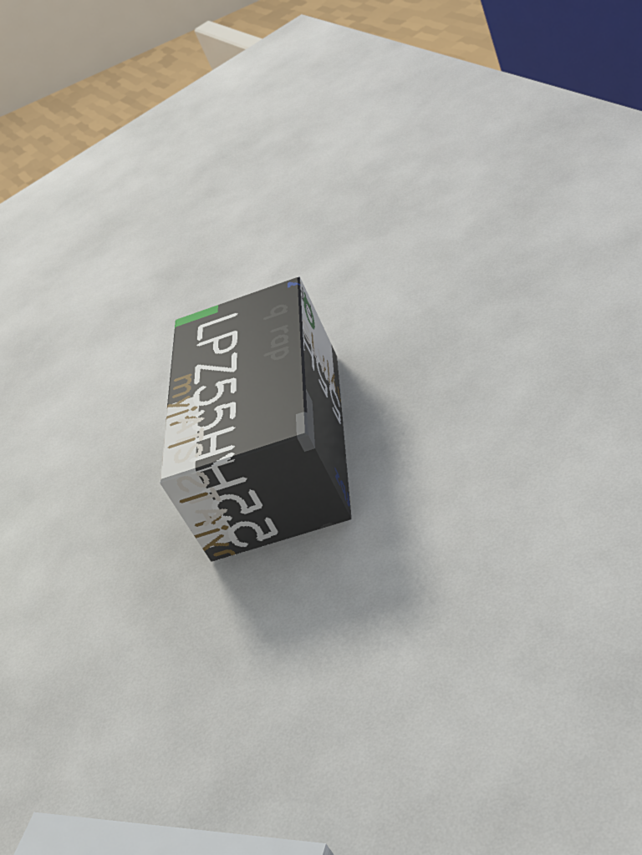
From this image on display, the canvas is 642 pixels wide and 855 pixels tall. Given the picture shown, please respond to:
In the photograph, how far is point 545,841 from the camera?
27.0cm

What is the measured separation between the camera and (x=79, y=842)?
31.1 centimetres

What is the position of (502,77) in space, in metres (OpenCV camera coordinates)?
(0.088, -0.169, 0.558)

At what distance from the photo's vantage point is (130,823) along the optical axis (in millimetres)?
310

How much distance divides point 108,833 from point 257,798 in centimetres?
4.1

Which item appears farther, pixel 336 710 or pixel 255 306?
pixel 255 306

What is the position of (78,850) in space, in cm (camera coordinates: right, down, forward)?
(-6.5, 11.3, 31.0)

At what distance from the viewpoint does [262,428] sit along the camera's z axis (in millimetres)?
358

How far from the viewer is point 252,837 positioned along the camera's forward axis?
293mm

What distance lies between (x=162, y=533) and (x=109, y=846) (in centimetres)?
12.1

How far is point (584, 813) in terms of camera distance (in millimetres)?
271

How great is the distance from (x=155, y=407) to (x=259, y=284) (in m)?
0.078

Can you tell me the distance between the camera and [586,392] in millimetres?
376

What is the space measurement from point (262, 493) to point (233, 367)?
0.049 meters

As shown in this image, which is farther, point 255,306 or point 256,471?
point 255,306

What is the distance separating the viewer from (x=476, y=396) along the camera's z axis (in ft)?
1.294
